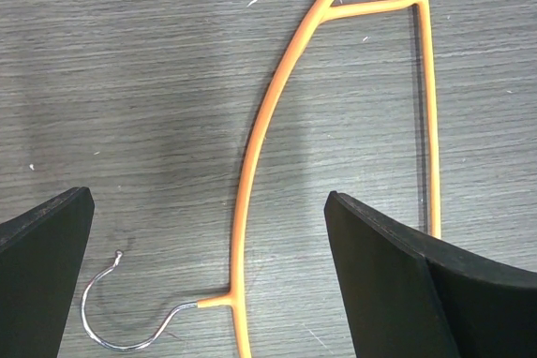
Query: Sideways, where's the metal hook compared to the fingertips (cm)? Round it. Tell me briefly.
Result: Estimate: 6 centimetres to the left.
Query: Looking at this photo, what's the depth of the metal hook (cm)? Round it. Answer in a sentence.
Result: I'd estimate 21 centimetres.
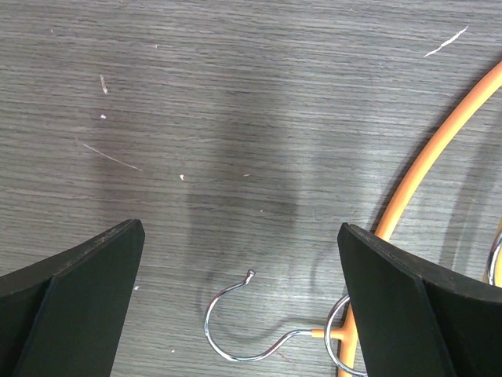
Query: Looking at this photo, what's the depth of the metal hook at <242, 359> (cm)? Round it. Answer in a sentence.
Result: I'd estimate 20 centimetres.
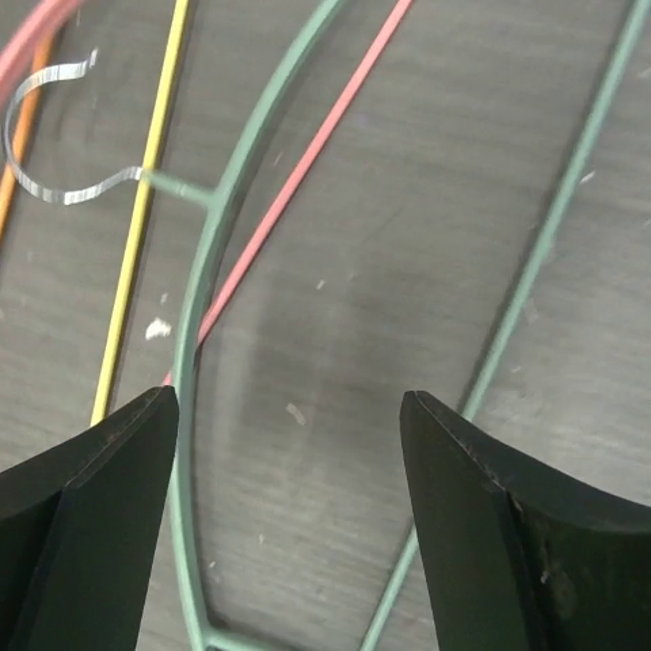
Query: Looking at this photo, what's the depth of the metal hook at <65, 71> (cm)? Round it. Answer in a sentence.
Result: I'd estimate 24 centimetres.
